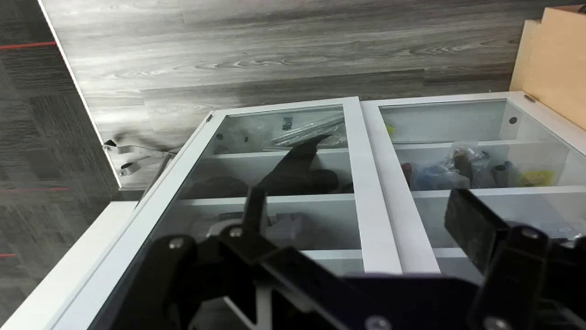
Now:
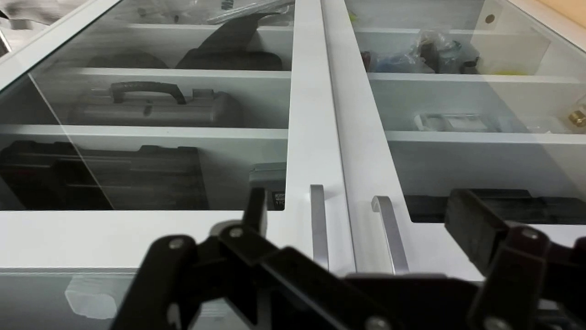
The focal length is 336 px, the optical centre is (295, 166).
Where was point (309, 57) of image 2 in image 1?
[367, 189]
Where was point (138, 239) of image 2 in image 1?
out of view
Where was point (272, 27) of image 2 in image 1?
[328, 150]
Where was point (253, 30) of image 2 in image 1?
[314, 153]
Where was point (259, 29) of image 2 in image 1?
[318, 152]
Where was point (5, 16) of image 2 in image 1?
[114, 144]
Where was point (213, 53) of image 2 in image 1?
[285, 176]
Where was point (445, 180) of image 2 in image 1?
hidden
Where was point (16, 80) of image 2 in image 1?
[159, 220]
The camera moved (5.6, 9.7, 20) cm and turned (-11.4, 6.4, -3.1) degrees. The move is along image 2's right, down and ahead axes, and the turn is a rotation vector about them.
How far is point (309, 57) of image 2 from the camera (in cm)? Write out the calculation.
In image 1: (367, 189)
Lens distortion: small
Without the rotation = (367, 189) rotated by (11.4, -6.4, 3.1) degrees = (329, 125)
Disparity in y = 125 - 57 = 68 px
Pixels from centre = 125 - 166 = -41 px
Depth = (focal length * move down - pixels from centre * move ahead) / disparity = (336 * 9.7 - (-41) * 20) / 68 = (3259.2 - (-820)) / 68 = 4079.2 / 68 = 60.0 cm
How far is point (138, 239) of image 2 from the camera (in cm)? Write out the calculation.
In image 1: out of view, so can't triangulate
Depth: about 29.8 cm
